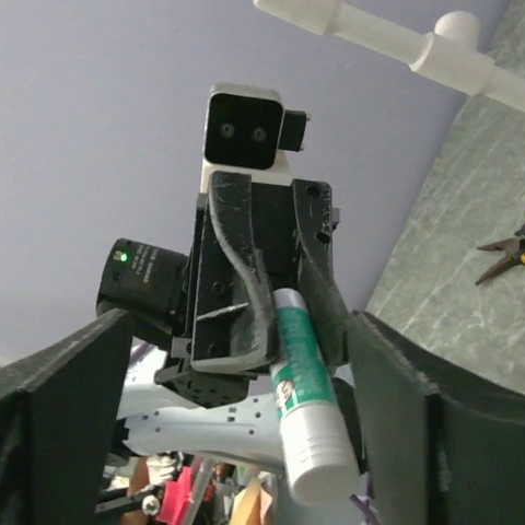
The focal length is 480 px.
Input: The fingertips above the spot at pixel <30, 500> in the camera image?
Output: yes
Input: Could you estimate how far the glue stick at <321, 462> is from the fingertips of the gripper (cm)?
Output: 4.7 cm
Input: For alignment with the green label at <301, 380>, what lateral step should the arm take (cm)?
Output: right by 1.9 cm
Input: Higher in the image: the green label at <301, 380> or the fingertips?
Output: the fingertips
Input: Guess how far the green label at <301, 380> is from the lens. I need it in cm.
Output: 15.1 cm
